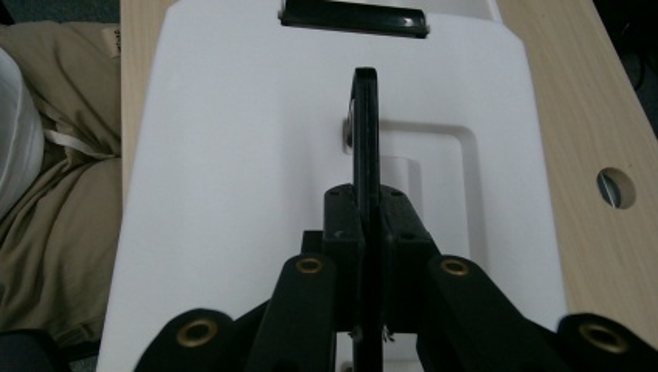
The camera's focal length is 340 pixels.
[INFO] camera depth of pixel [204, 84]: 0.132 m.
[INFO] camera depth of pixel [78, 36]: 0.420 m.
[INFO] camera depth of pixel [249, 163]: 0.122 m.
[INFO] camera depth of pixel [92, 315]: 0.386 m.
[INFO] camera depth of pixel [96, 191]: 0.399 m.
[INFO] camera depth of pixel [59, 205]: 0.379 m.
